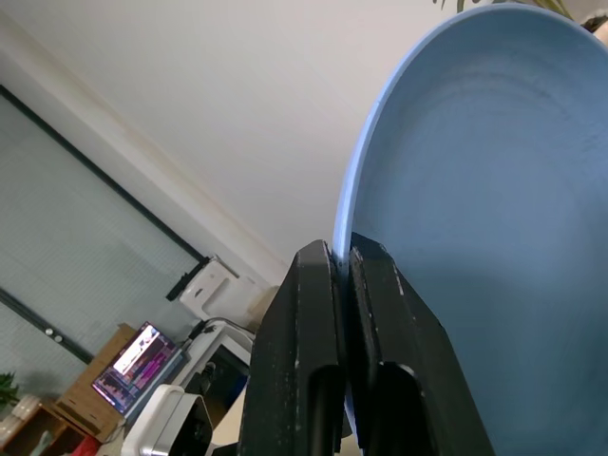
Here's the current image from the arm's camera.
Prompt: Where along the depth axis is the spot at (495, 283), counting from the camera? Give it in millimeters.
Response: 134 mm

Prompt: For this image, is the spot at (389, 304) less than 30 mm away from the camera? Reply YES or NO.
Response: NO

Prompt: Depth check: is the spot at (368, 221) in front of the spot at (530, 254) from the camera's point of view? Reply YES or NO.
Response: YES

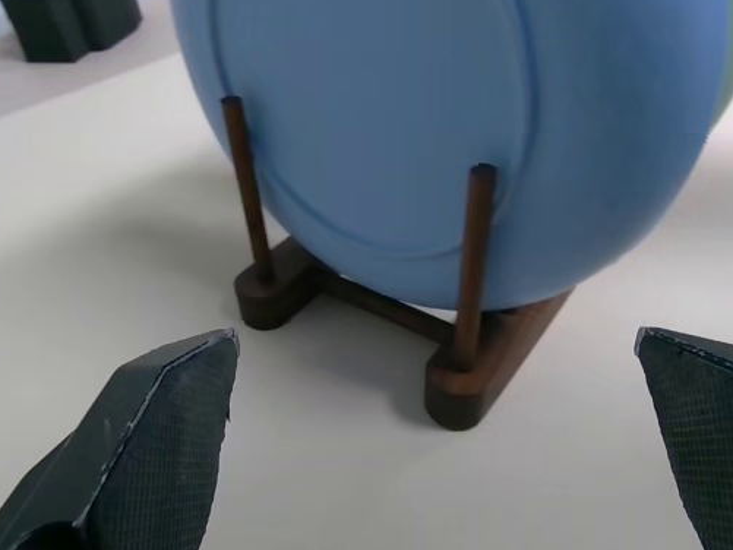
Prompt: Where along the depth axis is the spot at (610, 230), counting from the camera? Give it in millimeters.
Response: 158 mm

Prompt: For this image, is the spot at (189, 347) less than 40 mm away from the camera? Reply YES or NO.
Response: NO

Prompt: Depth check: is the spot at (375, 81) in front of the spot at (498, 329) from the camera's point of view? Reply YES or NO.
Response: YES

